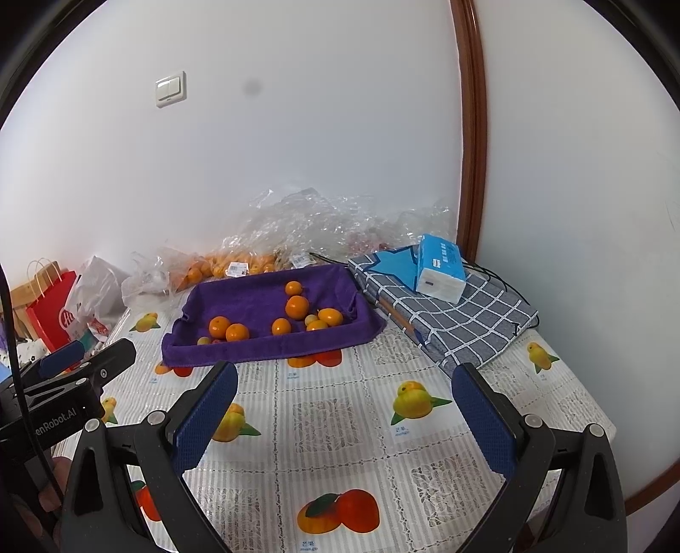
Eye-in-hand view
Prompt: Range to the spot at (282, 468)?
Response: 0.238 m

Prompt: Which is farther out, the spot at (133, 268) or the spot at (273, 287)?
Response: the spot at (133, 268)

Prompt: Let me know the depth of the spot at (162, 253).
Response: 0.475 m

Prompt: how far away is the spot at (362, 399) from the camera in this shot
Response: 0.322 m

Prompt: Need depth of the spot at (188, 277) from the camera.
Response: 0.571 m

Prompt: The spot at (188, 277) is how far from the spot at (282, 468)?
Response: 0.517 m

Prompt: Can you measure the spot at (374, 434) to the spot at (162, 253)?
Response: 0.542 m

